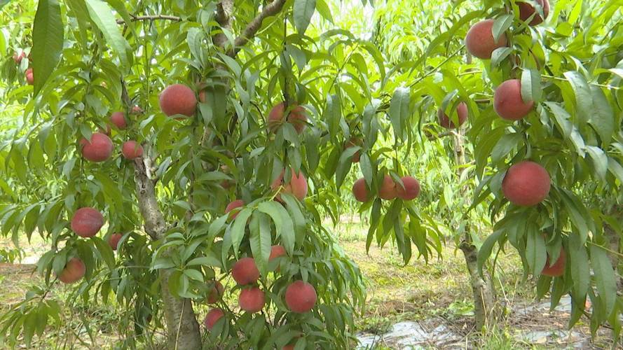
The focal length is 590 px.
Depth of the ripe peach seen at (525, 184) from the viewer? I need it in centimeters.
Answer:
91.8 cm
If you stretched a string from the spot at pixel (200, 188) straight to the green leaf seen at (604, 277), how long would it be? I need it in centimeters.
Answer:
77.2 cm
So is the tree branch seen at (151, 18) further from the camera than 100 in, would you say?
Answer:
No
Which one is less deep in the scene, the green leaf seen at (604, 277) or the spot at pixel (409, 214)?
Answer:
The green leaf seen at (604, 277)
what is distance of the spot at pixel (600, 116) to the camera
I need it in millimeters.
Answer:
870 mm
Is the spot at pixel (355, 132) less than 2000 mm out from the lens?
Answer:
Yes
